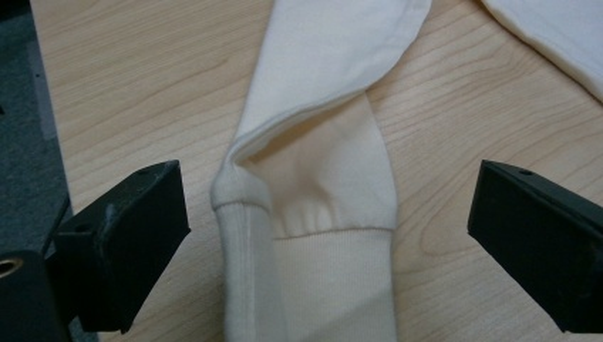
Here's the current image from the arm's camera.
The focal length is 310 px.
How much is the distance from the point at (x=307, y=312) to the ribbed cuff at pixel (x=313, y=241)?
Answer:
2.5 cm
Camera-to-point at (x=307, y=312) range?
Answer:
10.8 cm
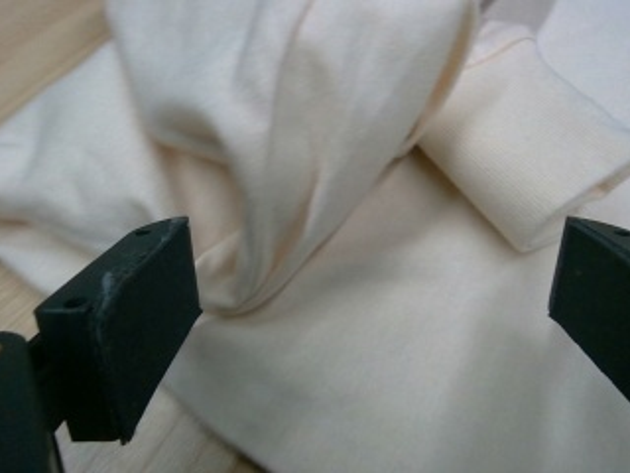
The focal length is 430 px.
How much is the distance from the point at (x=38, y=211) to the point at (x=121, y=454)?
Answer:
6.2 cm
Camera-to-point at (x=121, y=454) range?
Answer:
9.6 cm
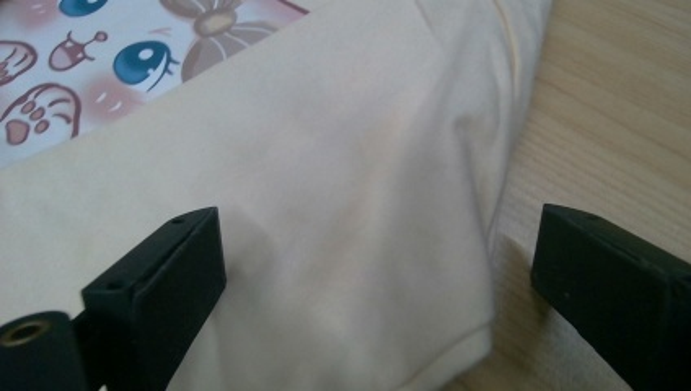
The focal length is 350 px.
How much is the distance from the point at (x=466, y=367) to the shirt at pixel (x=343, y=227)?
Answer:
5.1 cm
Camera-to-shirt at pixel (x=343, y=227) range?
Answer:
10.8 cm
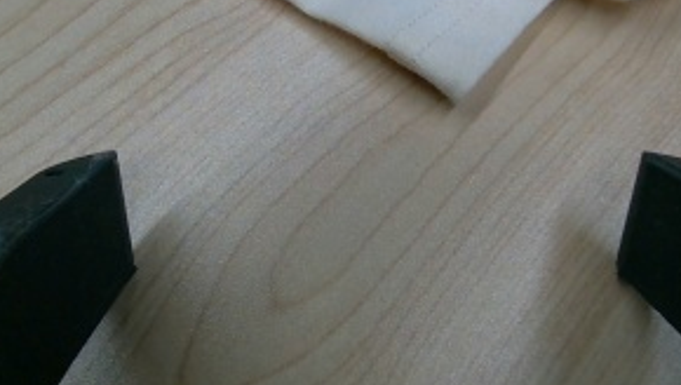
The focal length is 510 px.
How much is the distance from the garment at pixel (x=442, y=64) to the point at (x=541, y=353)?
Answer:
6.0 cm
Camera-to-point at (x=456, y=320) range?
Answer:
9.4 cm
